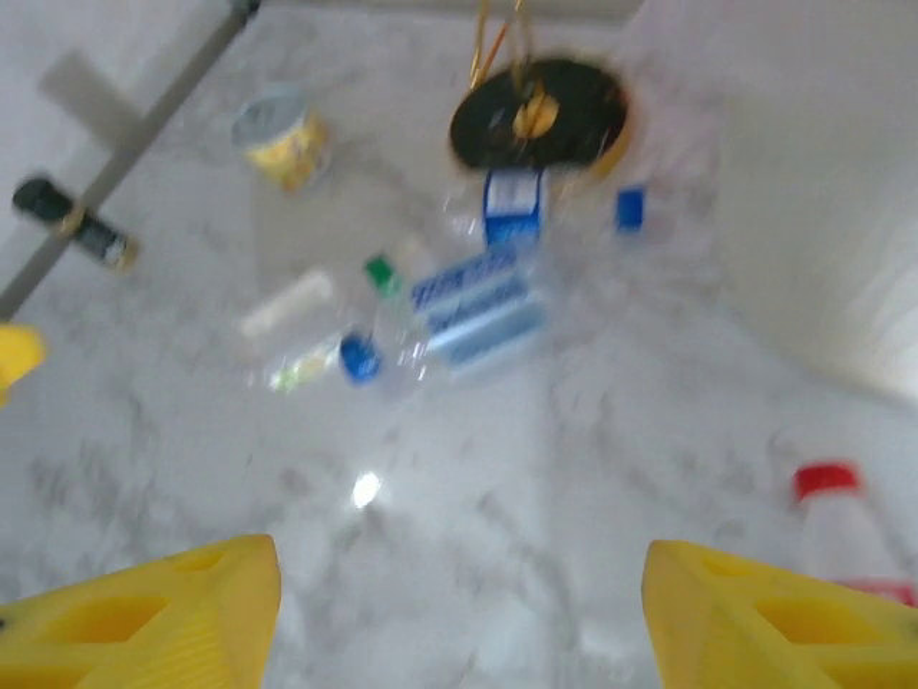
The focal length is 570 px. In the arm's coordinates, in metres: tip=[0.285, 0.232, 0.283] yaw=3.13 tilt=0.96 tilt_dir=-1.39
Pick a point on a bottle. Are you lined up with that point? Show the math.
Bottle: pixel (846, 551)
Where the gripper would land, going straight down: (589, 630)
Error right in the picture ~ 0.130 m
Error up in the picture ~ 0.032 m
Picture right, in the arm's axes = (cos(yaw), sin(yaw)) = (cos(3.13), sin(3.13)) = (-1.000, 0.012)
Picture up, in the arm's axes = (-sin(yaw), cos(yaw)) = (-0.012, -1.000)
Move = error right * picture right + error up * picture up = 0.130 * (-1.000, 0.012) + 0.032 * (-0.012, -1.000) = (-0.130, -0.030) m
Goal = tip + move = (0.285, 0.232) + (-0.130, -0.030) = (0.155, 0.202) m
Length of the move = sqrt((-0.130)**2 + (-0.030)**2) = 0.133 m
Lined up (within 0.02 m)? 0.133 >= 0.02, so no
